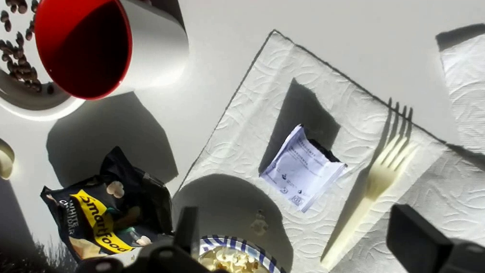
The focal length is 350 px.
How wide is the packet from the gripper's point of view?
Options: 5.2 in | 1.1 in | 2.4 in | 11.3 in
2.4 in
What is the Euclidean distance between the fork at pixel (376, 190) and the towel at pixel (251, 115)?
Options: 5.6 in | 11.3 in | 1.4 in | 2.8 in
5.6 in
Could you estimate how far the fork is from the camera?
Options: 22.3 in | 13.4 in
13.4 in
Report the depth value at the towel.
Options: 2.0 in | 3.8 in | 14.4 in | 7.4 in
14.4 in
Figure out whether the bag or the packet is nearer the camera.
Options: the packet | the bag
the packet
